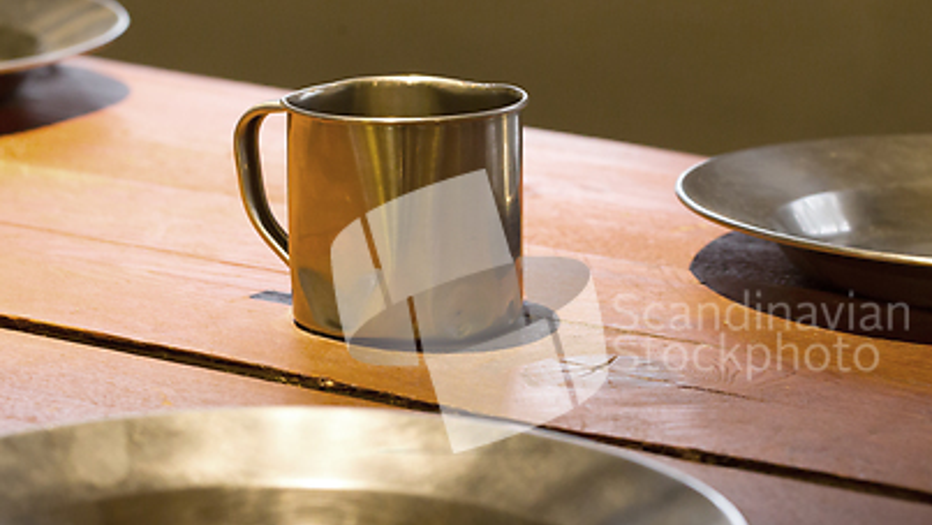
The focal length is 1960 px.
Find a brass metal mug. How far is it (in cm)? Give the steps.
Location: (378, 174)
Edge pixels: (297, 91), (505, 329)
Apparent size = sqrt((505 - 297)^2 + (329 - 91)^2) = 316 px
Physical size: about 10.1 cm
Distance = focal length * physical size / apparent size = 1960 * 10.1 / 316 = 62.6 cm
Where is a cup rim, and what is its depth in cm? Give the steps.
Location: (408, 79)
Edge pixels: (280, 100), (528, 98)
Apparent size = sqrt((528 - 280)^2 + (100 - 98)^2) = 248 px
Physical size: about 8.1 cm
Distance = focal length * physical size / apparent size = 1960 * 8.1 / 248 = 64.0 cm
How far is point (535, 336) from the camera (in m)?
0.642
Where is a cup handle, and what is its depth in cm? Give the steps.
Location: (255, 179)
Edge pixels: (248, 112), (285, 262)
Apparent size = sqrt((285 - 248)^2 + (262 - 112)^2) = 154 px
Physical size: about 5.2 cm
Distance = focal length * physical size / apparent size = 1960 * 5.2 / 154 = 66.2 cm
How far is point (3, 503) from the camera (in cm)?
48.9
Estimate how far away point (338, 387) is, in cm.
59.9
